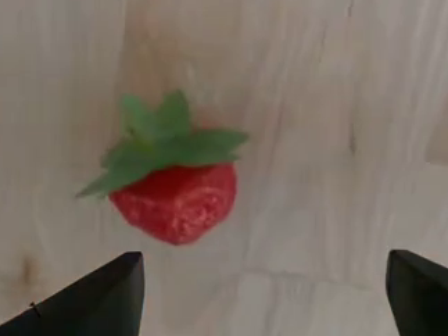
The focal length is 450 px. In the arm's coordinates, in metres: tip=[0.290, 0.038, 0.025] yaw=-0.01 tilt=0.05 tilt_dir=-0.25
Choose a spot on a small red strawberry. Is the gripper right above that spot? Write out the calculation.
Small red strawberry: pixel (174, 183)
Where the gripper would land: (249, 210)
Gap right in the image ≈ -0.022 m
Gap up in the image ≈ 0.017 m
Image right, in the arm's axes = (cos(yaw), sin(yaw)) = (cos(-0.01), sin(-0.01)) = (1.000, -0.010)
Image up, in the arm's axes = (-sin(yaw), cos(yaw)) = (0.010, 1.000)
Move = gap right × image right + gap up × image up = -0.022 × (1.000, -0.010) + 0.017 × (0.010, 1.000) = (-0.022, 0.017) m
Goal = tip + move = (0.290, 0.038) + (-0.022, 0.017) = (0.268, 0.055) m
Distance to move = √((-0.022)² + 0.017²) = 0.028 m
Lined up (within 0.02 m)? 0.028 ≥ 0.02, so no
